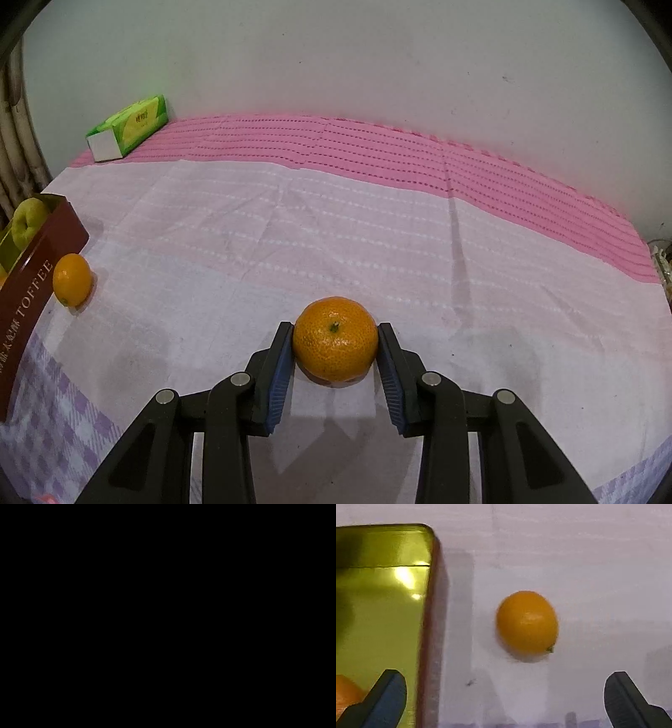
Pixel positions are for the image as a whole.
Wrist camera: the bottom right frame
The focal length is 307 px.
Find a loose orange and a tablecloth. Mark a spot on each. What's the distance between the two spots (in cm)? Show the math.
Loose orange: at (526, 622), depth ≈ 17.2 cm
Tablecloth: at (603, 534), depth ≈ 24.7 cm
Gap across the image ≈ 9.7 cm
Depth gap = 24.7 − 17.2 = 7.5 cm
Straight-line distance = √(gap across the image² + depth gap²) = √(9.7² + 7.5²) = 12.3 cm
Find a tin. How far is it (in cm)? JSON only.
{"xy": [428, 633], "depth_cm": 15.1}
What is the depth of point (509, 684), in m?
0.182
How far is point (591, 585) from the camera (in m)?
0.220
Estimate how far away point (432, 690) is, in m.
0.166
